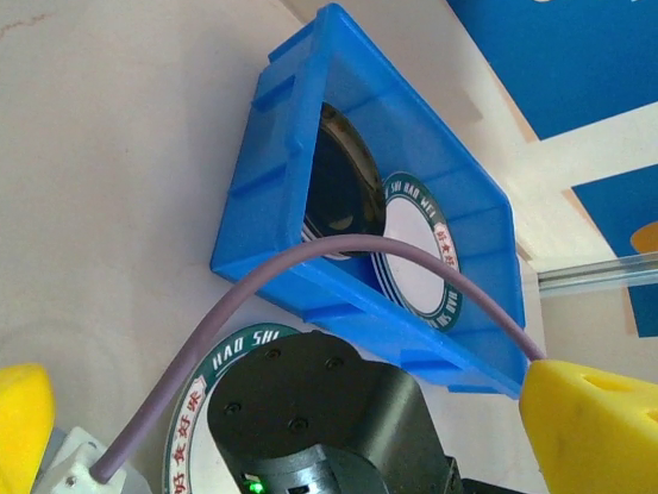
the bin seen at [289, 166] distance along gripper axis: 219mm
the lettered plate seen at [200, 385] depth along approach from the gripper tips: 152mm
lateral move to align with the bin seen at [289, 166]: right by 4mm
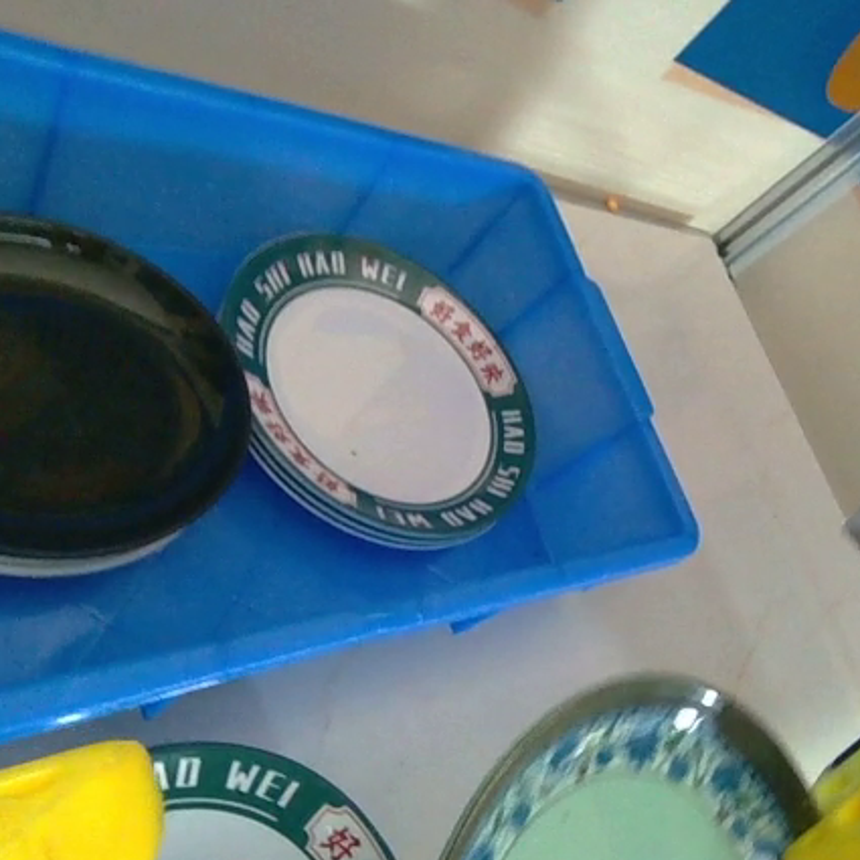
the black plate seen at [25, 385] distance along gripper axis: 208mm
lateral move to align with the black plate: left by 182mm
